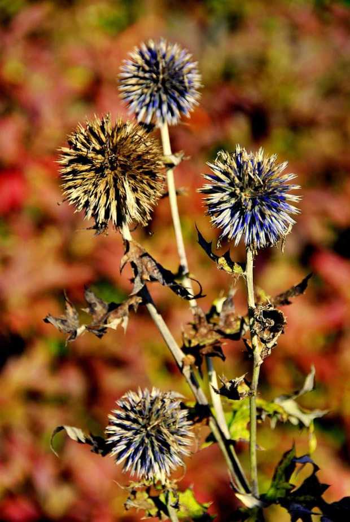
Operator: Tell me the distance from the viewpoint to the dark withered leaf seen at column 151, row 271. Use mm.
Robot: 259 millimeters
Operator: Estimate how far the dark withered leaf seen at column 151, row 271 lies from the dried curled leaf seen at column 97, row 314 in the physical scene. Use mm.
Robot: 28 millimeters
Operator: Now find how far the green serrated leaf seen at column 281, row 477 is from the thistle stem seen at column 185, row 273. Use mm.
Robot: 93 millimeters
